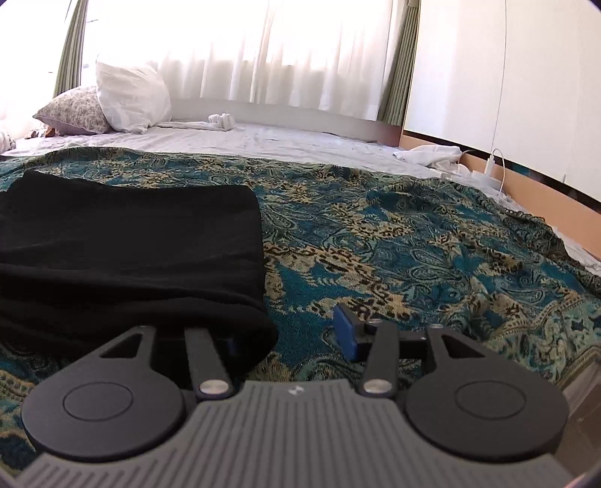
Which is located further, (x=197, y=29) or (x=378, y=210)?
(x=197, y=29)

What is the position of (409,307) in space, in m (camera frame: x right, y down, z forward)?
(0.085, 0.052, 0.196)

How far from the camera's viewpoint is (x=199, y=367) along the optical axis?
0.210 ft

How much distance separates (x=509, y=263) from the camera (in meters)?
0.267

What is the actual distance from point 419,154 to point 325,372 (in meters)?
1.070

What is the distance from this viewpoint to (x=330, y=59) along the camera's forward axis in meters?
1.523

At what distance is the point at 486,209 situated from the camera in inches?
19.55

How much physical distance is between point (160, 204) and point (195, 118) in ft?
5.142

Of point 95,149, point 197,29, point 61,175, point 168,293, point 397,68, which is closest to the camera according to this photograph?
point 168,293

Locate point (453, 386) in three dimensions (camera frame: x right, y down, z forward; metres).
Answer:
(0.036, 0.035, 0.052)

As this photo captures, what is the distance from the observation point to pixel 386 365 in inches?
2.59

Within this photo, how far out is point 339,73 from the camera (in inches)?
61.66

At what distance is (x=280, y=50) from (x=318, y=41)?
0.835 feet

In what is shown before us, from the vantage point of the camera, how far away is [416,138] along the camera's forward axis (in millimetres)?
1452

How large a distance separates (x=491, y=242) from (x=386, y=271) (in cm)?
22.7

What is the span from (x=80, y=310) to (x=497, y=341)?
23.6 centimetres

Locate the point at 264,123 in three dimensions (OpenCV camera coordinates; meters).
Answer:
(-0.204, -0.713, 1.638)

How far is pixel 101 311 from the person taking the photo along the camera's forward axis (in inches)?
3.83

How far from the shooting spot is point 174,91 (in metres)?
1.464

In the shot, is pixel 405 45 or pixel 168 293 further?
pixel 405 45

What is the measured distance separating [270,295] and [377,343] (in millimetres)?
122

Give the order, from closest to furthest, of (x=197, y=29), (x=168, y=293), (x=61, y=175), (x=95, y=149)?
1. (x=168, y=293)
2. (x=61, y=175)
3. (x=95, y=149)
4. (x=197, y=29)

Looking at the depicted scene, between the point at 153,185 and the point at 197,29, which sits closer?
the point at 153,185
